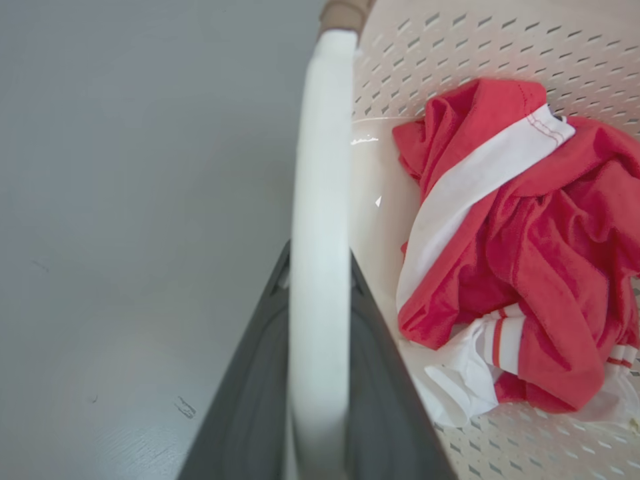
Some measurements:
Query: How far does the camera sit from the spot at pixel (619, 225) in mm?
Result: roughly 153 mm
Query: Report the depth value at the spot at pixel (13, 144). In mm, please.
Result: roughly 172 mm
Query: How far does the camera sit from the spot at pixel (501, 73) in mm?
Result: roughly 160 mm
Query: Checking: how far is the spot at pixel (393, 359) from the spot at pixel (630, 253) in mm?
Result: roughly 163 mm
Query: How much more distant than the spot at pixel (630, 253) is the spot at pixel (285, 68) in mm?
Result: roughly 54 mm
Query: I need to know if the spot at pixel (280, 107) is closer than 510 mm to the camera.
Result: yep
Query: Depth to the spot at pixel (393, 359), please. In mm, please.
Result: roughly 63 mm
